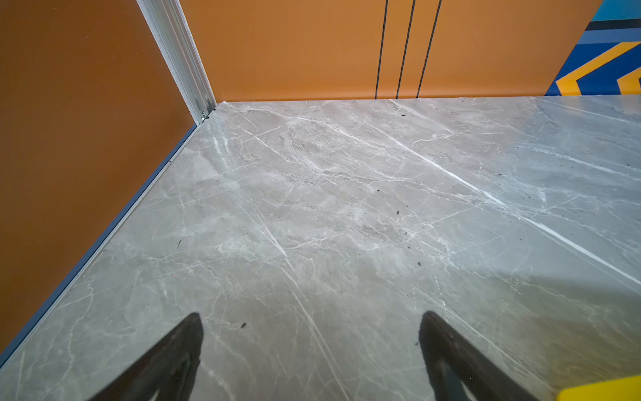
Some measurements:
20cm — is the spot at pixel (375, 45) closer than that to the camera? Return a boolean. False
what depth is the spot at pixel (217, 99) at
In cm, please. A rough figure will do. 46cm or so.
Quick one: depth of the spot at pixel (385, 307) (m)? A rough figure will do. Depth: 0.17m.
